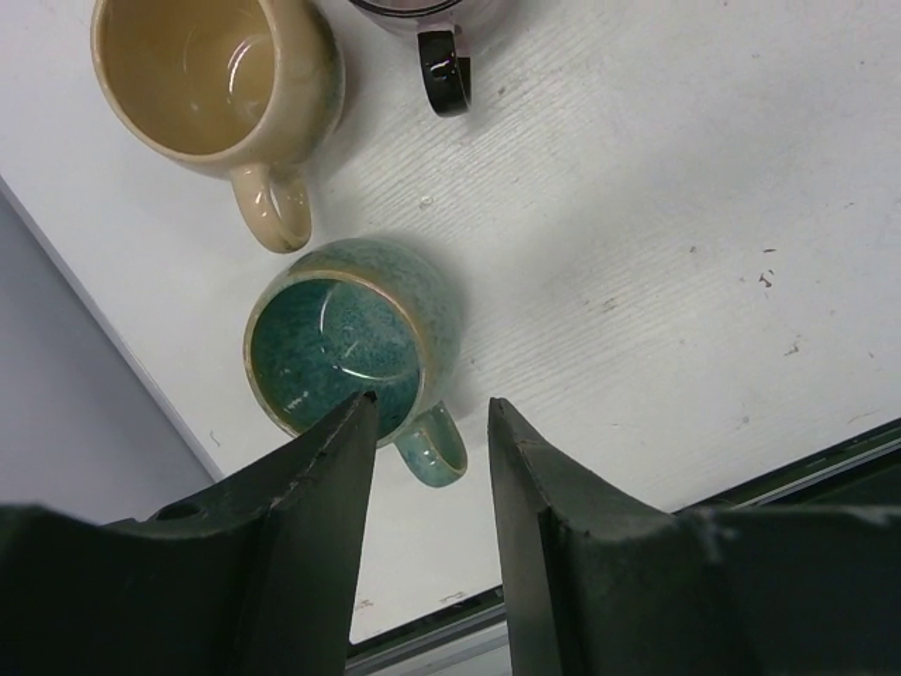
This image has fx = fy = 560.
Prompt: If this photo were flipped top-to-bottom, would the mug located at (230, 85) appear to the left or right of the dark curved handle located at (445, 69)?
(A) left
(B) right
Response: A

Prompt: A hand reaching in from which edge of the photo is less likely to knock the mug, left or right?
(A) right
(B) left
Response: A

